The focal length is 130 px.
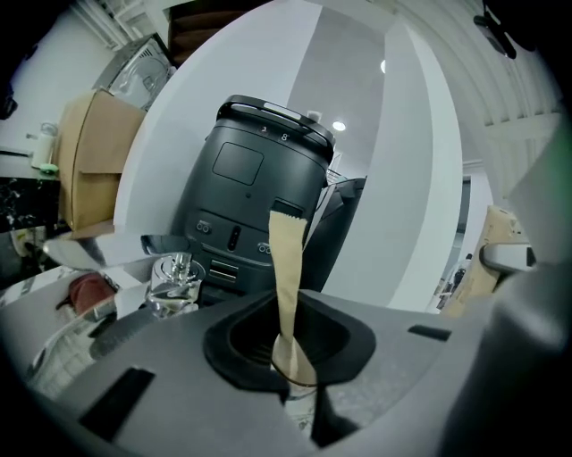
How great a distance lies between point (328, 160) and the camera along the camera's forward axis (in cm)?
51.6

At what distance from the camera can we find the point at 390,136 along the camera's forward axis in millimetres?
324

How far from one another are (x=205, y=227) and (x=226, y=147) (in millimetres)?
289

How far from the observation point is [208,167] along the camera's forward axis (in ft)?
1.350

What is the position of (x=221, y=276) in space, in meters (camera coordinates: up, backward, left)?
(-0.184, -0.453, 0.237)

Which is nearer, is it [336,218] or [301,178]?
[301,178]

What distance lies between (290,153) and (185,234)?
481 mm

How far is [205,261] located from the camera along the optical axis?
1.426 ft

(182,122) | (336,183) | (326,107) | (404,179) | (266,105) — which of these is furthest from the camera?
(326,107)

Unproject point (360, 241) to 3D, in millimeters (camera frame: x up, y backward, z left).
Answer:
(-42, -347, -211)

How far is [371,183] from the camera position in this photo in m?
0.377

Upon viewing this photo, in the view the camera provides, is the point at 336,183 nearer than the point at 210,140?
No

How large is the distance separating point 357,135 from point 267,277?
6193 mm

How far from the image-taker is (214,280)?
45.6cm

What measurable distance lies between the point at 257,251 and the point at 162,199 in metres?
0.494

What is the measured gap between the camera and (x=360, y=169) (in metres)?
5.724

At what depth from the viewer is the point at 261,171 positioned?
434 millimetres
